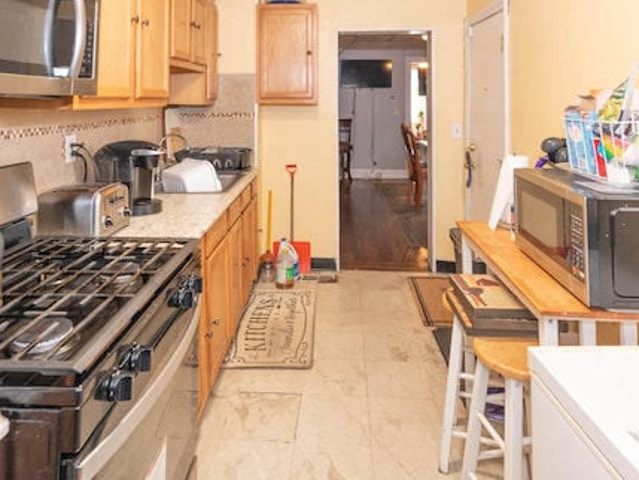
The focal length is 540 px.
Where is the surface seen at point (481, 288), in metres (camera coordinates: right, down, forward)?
(0.57, 0.17, 1.93)

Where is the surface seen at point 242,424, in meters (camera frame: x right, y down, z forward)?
(-0.33, 0.78, 2.31)

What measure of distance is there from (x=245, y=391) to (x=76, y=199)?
1219mm

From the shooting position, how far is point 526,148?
10.2 ft

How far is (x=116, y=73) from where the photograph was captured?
2.11m

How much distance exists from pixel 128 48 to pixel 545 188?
1.71 metres

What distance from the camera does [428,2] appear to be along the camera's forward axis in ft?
14.0

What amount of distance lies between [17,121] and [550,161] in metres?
1.95

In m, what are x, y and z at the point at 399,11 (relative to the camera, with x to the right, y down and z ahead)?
(0.63, -1.80, 4.27)

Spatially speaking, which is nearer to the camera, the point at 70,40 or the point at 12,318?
the point at 12,318

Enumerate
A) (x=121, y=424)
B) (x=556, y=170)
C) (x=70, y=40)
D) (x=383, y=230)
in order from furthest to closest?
1. (x=383, y=230)
2. (x=556, y=170)
3. (x=70, y=40)
4. (x=121, y=424)

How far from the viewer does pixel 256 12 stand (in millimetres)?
4084

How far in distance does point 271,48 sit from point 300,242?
1.56 meters

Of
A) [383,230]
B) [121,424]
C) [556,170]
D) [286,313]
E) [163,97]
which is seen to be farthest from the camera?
[383,230]

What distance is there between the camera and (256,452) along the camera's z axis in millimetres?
2122

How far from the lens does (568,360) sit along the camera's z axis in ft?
3.71

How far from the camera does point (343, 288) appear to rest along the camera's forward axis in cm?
415

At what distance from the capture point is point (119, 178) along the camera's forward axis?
2407mm

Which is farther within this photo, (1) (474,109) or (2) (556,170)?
(1) (474,109)

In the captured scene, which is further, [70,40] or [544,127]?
[544,127]

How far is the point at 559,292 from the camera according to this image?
1452 mm

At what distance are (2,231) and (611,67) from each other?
2258mm

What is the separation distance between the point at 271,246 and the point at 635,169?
131 inches
